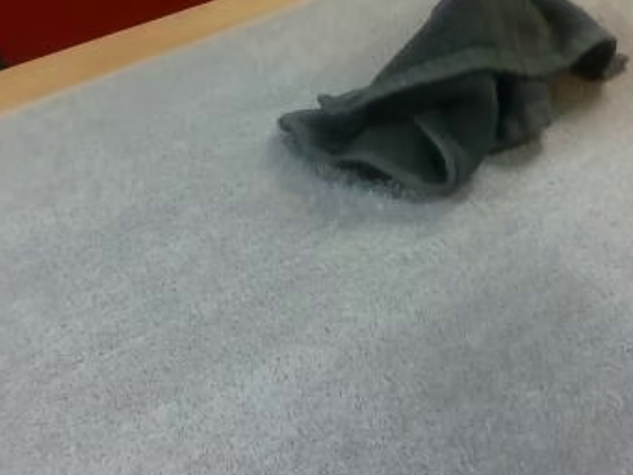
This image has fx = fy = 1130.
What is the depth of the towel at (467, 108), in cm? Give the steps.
Physical size: about 8.1 cm
Endpoints: (412, 38), (499, 149)
Size in the image = sqrt((499 - 412)^2 + (149 - 38)^2) = 141 px
Depth = focal length * physical size / size in the image = 1130 * 8.1 / 141 = 64.9 cm
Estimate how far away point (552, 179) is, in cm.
67.4
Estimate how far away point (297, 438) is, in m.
0.513
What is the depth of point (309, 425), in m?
0.519
